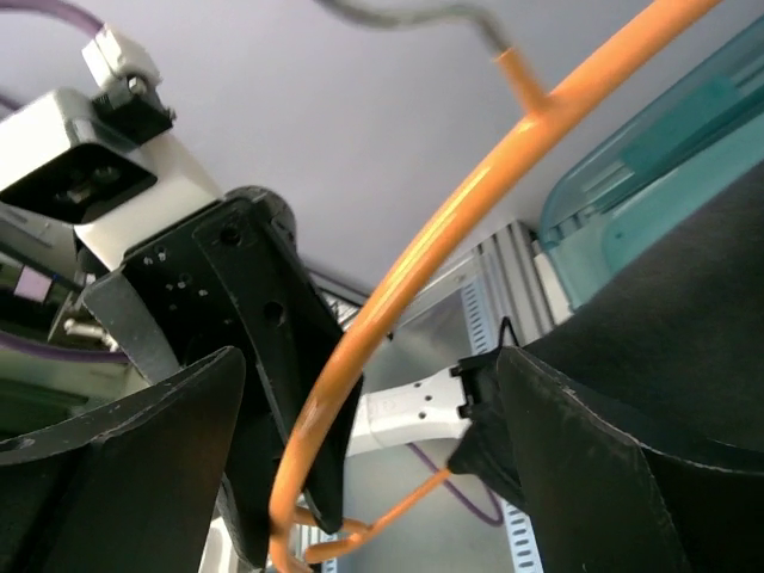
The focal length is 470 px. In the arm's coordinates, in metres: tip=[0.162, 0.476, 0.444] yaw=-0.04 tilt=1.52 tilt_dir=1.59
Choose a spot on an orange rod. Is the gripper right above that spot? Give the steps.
Orange rod: pixel (550, 130)
Going straight down, the gripper lands at: (758, 518)
Error right in the image: about 0.078 m (measured in the arm's xy plane; from this camera angle, the point appears left of the landing spot)
Error up in the image: about 0.019 m
Image right, in the arm's axes = (cos(yaw), sin(yaw)) = (cos(-0.04), sin(-0.04)) = (0.999, -0.040)
Image up, in the arm's axes = (-sin(yaw), cos(yaw)) = (0.040, 0.999)
Move = error right * image right + error up * image up = 0.078 * (0.999, -0.040) + 0.019 * (0.040, 0.999) = (0.079, 0.016) m
New position = tip + move = (0.162, 0.476) + (0.079, 0.016) = (0.241, 0.492) m
Distance to move = sqrt(0.079^2 + 0.016^2) = 0.081 m
Lined up (within 0.02 m)? 0.081 >= 0.02, so no
